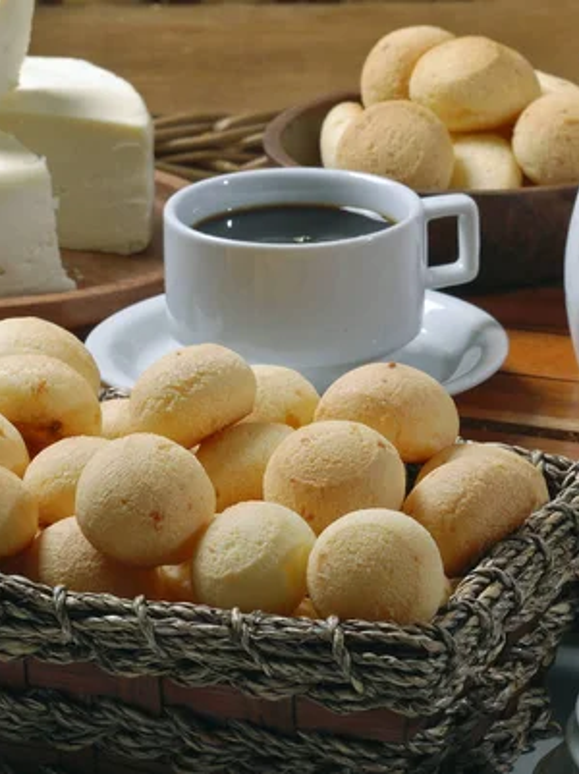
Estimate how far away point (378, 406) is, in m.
1.138
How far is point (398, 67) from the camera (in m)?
1.496
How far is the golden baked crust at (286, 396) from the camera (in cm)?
116.5
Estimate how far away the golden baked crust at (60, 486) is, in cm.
110.7
